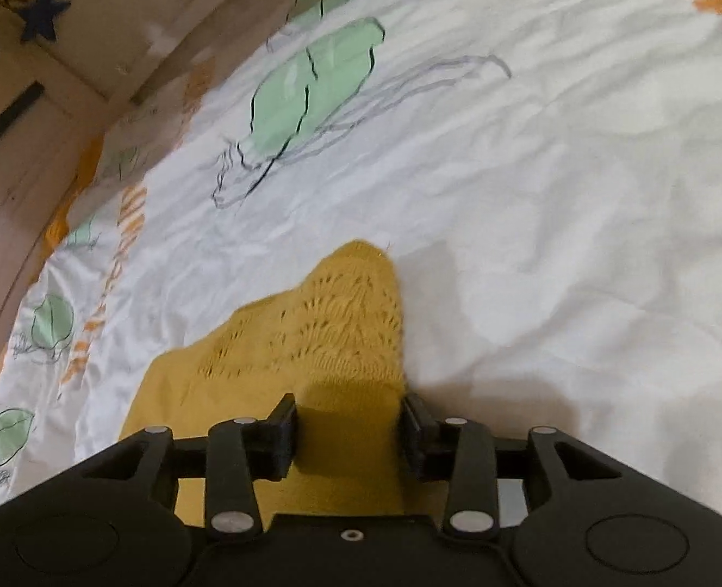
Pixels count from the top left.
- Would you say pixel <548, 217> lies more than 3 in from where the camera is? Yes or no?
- yes
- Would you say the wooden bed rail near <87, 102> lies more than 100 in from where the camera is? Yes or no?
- no
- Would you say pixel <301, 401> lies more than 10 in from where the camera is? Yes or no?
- no
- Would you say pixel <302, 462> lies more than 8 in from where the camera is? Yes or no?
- no
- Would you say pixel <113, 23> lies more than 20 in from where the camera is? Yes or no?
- yes
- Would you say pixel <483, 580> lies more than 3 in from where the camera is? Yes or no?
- no
